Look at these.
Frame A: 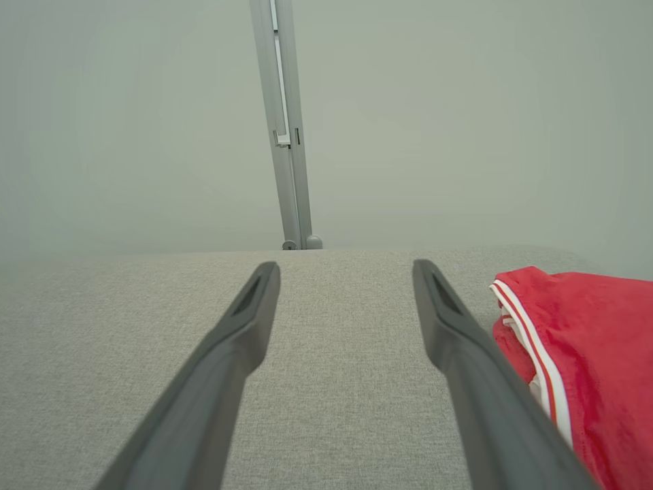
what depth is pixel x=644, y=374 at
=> 21.1 cm
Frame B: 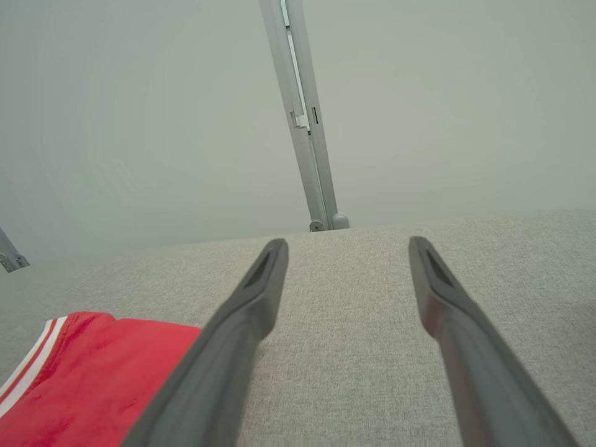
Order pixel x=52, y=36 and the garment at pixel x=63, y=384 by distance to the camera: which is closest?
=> the garment at pixel x=63, y=384
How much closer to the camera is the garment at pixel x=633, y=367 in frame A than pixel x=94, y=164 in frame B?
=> 61.8 cm
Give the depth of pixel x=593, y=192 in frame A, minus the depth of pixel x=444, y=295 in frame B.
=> 65.3 cm
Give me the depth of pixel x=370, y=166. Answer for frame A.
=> 75.2 cm
